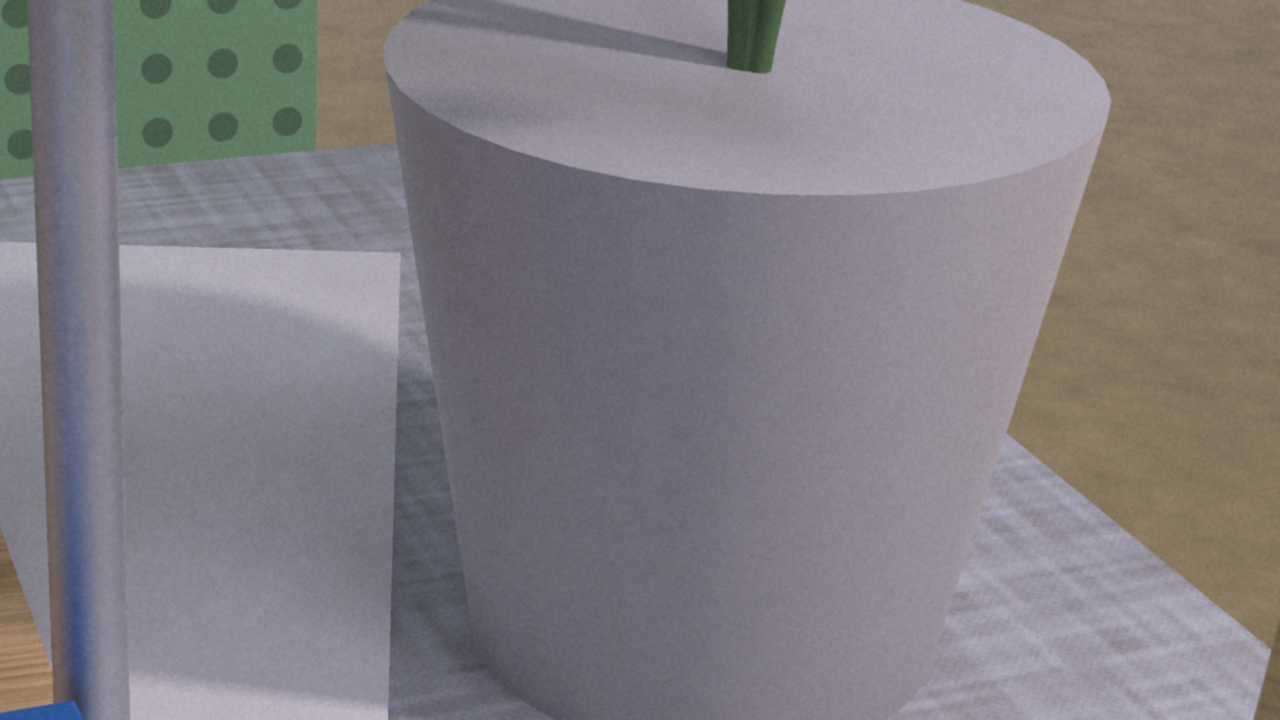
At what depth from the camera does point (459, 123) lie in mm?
391

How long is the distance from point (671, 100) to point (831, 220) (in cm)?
4.3

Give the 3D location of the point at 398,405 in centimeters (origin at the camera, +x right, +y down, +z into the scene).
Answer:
(-4.9, 0.9, 54.2)

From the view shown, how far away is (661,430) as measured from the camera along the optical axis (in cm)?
39.7

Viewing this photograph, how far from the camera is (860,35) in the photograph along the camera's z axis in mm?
442

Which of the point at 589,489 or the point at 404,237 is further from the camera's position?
the point at 404,237

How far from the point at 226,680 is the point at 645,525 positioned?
81mm

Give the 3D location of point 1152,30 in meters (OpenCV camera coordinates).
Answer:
(0.710, -0.457, 3.706)

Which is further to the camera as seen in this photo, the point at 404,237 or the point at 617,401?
the point at 404,237

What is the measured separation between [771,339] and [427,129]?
0.06 m

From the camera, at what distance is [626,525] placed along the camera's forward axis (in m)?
0.41

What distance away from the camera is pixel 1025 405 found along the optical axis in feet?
8.39

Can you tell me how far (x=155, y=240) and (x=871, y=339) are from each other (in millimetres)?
268

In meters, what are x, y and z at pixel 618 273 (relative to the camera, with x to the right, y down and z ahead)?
(-0.003, -0.012, 0.384)

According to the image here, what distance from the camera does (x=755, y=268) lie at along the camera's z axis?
14.92 inches

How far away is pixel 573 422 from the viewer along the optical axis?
1.318 feet

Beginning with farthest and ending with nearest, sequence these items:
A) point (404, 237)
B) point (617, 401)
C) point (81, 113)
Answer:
point (404, 237), point (617, 401), point (81, 113)

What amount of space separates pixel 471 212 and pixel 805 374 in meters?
0.06

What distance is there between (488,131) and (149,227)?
0.25m

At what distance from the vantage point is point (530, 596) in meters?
0.43

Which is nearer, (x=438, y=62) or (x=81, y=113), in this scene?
(x=81, y=113)

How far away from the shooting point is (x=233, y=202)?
638mm

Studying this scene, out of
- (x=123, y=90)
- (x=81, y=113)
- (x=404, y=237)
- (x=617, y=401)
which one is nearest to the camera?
(x=81, y=113)
